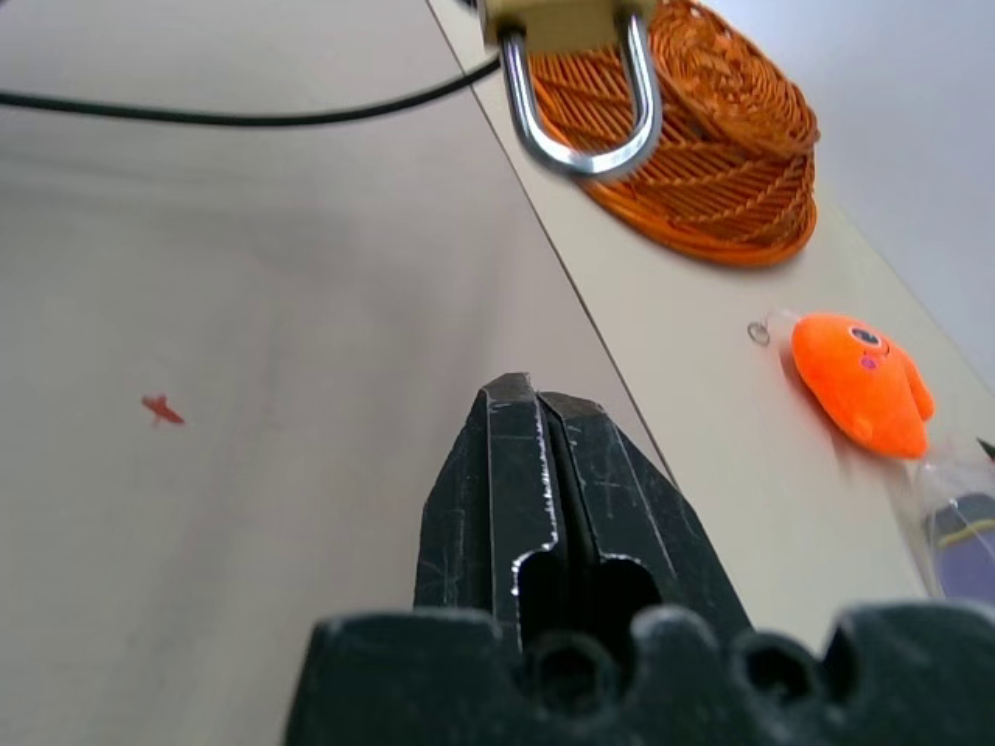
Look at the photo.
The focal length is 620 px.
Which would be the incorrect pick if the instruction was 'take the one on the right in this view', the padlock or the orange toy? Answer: the padlock
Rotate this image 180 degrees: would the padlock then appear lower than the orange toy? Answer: yes
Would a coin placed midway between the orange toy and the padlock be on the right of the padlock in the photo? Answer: yes
